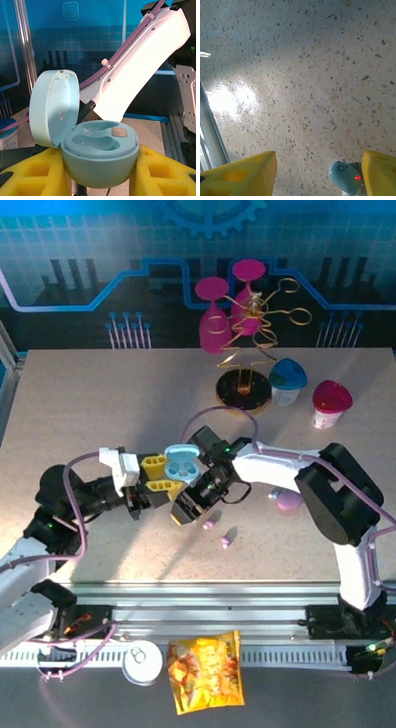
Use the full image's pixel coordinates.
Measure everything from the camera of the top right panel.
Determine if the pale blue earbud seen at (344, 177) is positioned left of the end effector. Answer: Nope.
